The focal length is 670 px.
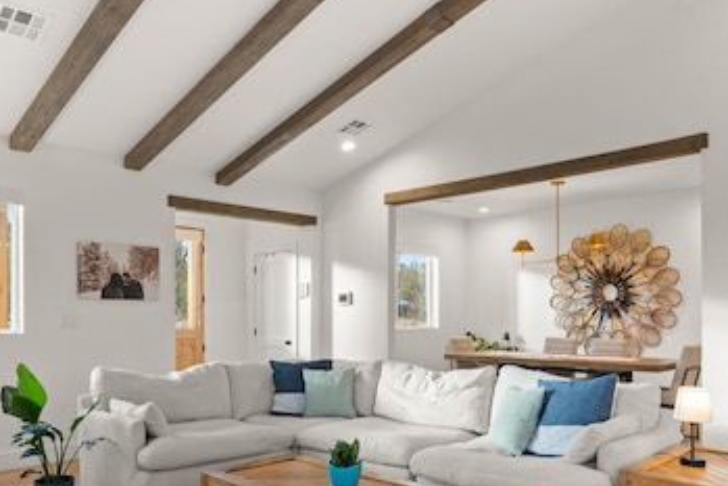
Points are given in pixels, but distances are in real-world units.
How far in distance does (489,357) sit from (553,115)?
266 cm

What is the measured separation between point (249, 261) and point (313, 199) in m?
1.67

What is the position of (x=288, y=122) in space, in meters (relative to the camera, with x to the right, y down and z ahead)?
(-0.65, -1.03, 5.93)

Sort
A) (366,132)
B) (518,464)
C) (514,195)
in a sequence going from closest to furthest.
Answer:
(518,464) < (366,132) < (514,195)

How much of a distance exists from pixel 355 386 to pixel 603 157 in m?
2.70

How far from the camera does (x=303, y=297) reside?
309 inches

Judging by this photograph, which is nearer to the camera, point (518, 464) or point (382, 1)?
point (518, 464)

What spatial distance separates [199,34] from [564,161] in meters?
3.08

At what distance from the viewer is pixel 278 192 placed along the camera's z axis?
286 inches

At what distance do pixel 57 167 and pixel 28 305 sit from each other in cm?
117

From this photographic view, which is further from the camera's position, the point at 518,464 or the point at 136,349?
the point at 136,349

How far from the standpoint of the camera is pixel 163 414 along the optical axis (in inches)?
174

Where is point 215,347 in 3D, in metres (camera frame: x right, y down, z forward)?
(-1.90, 1.35, 8.50)

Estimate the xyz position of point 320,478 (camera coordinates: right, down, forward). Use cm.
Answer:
(-22, 120, 333)

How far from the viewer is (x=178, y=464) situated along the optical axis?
3.85 meters

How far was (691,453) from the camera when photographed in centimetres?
304

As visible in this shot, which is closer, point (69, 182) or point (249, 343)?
point (69, 182)

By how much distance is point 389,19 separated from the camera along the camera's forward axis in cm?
493

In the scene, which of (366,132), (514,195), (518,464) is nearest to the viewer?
(518,464)

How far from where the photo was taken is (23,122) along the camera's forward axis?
5.05 m

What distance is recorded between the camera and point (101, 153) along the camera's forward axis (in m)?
5.92

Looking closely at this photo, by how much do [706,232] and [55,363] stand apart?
5.19 meters

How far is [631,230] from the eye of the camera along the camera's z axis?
830cm
